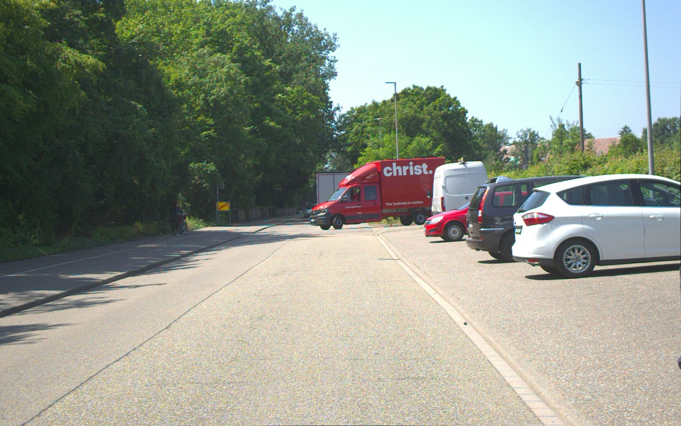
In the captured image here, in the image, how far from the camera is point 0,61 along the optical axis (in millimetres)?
34103

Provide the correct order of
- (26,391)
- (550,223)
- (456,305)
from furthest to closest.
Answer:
(550,223)
(456,305)
(26,391)

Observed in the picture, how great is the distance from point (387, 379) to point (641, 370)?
2038 millimetres

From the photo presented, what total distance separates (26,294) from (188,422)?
13965 millimetres

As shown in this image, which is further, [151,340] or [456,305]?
[456,305]

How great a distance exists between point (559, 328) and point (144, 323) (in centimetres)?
526

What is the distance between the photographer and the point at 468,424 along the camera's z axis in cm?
803

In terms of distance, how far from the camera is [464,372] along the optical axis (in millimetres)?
10259

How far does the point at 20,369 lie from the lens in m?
11.4

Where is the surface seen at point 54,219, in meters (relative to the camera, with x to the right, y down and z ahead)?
(-9.54, 0.36, 40.90)

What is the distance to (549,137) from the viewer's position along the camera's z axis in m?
77.3

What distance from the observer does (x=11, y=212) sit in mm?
36697

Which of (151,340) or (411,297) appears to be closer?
(151,340)

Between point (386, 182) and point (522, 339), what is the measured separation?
163 feet

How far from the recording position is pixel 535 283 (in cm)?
1883

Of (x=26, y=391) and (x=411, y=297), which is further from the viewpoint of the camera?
(x=411, y=297)

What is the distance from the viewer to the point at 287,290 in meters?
19.6

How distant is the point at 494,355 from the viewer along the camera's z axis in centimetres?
1127

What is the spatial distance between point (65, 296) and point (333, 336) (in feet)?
33.8

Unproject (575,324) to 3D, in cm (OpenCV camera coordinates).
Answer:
(255, 124, 1306)

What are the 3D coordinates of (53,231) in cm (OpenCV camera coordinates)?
(-937, 74, 3999)

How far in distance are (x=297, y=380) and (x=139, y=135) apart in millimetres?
44258

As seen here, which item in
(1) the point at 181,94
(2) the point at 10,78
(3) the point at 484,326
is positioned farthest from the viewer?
(1) the point at 181,94
